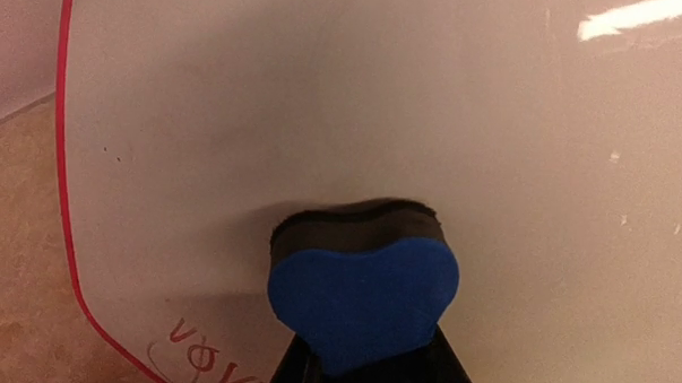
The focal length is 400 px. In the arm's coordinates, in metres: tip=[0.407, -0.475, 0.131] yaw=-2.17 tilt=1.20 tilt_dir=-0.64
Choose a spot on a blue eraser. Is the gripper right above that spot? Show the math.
Blue eraser: pixel (362, 304)
Going straight down, the gripper lands at: (367, 339)
Gap right in the image ≈ -0.004 m
Gap up in the image ≈ 0.001 m
Image right, in the arm's axes = (cos(yaw), sin(yaw)) = (cos(-2.17), sin(-2.17)) = (-0.564, -0.826)
Image up, in the arm's axes = (-sin(yaw), cos(yaw)) = (0.826, -0.564)
Move = gap right · image right + gap up · image up = -0.004 · (-0.564, -0.826) + 0.001 · (0.826, -0.564) = (0.003, 0.003) m
Goal = tip + move = (0.407, -0.475) + (0.003, 0.003) = (0.410, -0.472) m
Distance to move = √(0.003² + 0.003²) = 0.004 m
Lined up (within 0.02 m)? 0.004 < 0.02, so yes
